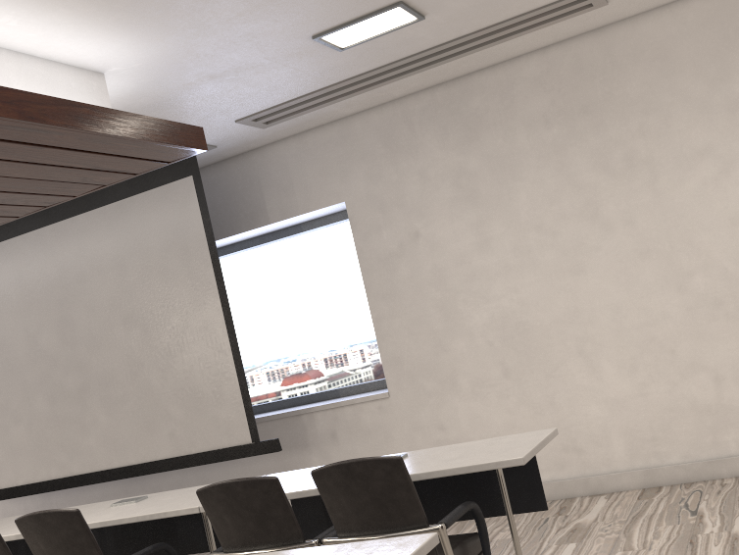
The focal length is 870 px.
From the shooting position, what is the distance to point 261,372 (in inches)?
284

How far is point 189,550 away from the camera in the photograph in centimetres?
455

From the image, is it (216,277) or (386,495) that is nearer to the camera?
(386,495)

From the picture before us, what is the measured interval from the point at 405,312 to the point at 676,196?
1.98 meters

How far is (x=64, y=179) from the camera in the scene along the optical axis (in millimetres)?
4431

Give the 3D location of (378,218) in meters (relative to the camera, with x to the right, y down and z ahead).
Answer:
(0.07, -0.43, 6.26)

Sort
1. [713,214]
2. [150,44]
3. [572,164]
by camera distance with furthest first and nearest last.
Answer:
[572,164] → [713,214] → [150,44]

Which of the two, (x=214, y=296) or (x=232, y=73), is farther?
(x=214, y=296)

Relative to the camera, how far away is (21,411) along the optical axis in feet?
22.7

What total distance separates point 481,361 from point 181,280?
7.21ft

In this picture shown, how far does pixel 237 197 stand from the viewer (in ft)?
22.1

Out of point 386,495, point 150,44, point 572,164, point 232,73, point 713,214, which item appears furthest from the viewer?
point 572,164

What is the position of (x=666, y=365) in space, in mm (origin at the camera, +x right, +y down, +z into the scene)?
(1881, 555, 5464)

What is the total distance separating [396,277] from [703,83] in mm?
2367

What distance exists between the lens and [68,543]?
370 cm

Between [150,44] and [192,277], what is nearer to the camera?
[150,44]

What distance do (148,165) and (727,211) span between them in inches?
134

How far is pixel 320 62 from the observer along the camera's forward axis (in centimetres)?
499

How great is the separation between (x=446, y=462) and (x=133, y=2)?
7.56 ft

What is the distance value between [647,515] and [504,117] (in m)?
2.69

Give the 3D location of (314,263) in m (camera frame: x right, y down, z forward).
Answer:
(-0.44, -0.11, 6.97)

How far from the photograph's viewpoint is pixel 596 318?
5636 mm

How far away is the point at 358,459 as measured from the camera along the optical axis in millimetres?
3060
